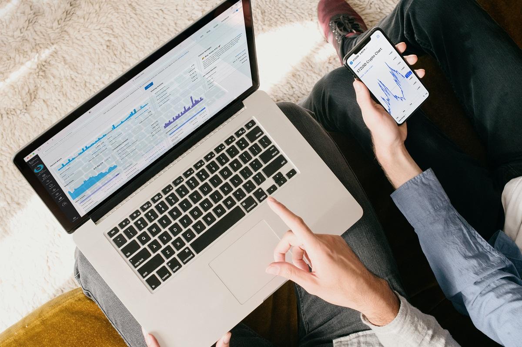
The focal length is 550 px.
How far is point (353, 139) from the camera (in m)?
0.954
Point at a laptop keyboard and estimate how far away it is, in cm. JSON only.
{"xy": [200, 204], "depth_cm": 79.2}
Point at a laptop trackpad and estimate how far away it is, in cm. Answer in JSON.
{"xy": [247, 261], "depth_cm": 78.8}
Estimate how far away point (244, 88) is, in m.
0.798
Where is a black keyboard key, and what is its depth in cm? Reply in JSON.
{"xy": [217, 229], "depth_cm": 78.9}
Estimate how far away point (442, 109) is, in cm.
95.1
